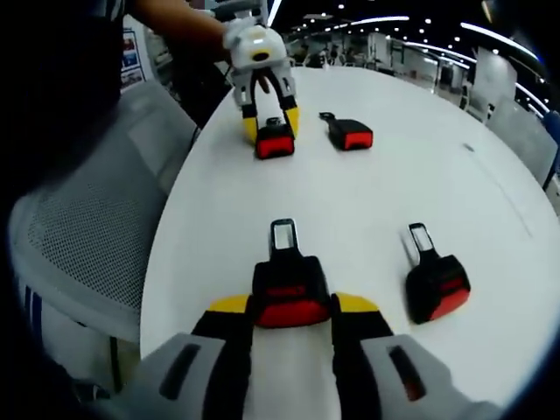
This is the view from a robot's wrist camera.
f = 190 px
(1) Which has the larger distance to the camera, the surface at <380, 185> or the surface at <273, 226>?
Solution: Farther: the surface at <380, 185>
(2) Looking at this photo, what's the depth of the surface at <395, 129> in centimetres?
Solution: I'd estimate 29.1 cm.
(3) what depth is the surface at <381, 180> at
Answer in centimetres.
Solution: Its depth is about 19.8 cm.
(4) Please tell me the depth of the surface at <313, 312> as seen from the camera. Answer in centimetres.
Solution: 10.0 cm.
